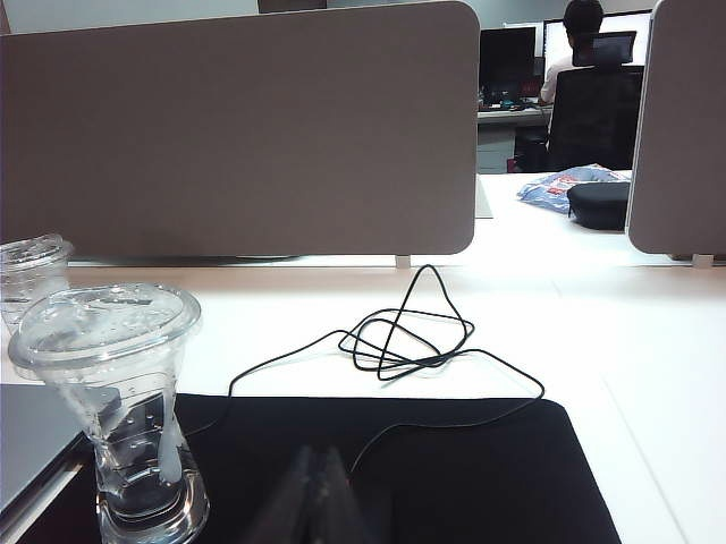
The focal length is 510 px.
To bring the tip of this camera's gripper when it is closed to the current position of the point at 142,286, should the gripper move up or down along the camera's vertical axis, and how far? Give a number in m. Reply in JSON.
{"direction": "up", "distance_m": 0.028}

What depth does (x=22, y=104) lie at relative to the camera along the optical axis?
742 mm

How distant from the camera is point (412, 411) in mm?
419

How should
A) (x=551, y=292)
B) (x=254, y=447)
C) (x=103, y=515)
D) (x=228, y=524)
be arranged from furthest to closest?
(x=551, y=292)
(x=254, y=447)
(x=228, y=524)
(x=103, y=515)

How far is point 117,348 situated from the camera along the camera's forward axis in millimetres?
245

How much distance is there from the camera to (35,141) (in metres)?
0.759

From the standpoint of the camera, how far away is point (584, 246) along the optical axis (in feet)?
2.638

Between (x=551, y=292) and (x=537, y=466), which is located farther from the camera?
(x=551, y=292)

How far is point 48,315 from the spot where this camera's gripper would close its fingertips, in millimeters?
231

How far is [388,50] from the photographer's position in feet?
2.125

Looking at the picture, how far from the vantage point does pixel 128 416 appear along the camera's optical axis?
264mm

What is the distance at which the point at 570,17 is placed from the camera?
3019 millimetres

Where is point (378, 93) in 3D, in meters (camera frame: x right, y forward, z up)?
(0.011, 0.668, 0.229)

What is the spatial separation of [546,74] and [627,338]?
11.578 ft

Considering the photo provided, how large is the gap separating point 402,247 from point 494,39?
3417mm

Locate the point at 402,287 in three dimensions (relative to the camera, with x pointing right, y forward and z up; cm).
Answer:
(4.3, 68.5, -2.3)

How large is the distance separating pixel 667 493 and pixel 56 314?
37.8 centimetres

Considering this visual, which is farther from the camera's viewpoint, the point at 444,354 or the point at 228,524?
the point at 444,354

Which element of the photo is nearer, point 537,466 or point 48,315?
point 48,315

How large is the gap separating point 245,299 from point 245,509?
36.8cm

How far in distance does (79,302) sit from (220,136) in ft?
1.597

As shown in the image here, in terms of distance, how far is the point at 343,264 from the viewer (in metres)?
0.780

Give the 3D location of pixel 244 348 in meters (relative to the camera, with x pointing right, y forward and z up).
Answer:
(-0.132, 0.546, -0.083)

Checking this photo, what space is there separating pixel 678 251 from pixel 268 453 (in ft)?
1.974

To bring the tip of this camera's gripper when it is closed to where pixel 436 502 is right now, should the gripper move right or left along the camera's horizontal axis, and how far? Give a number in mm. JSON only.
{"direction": "right", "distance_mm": 51}

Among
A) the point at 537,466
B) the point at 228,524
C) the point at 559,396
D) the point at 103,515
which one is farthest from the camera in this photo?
the point at 559,396

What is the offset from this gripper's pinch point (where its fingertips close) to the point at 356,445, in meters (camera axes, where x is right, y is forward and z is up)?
(-0.001, 0.287, -0.093)
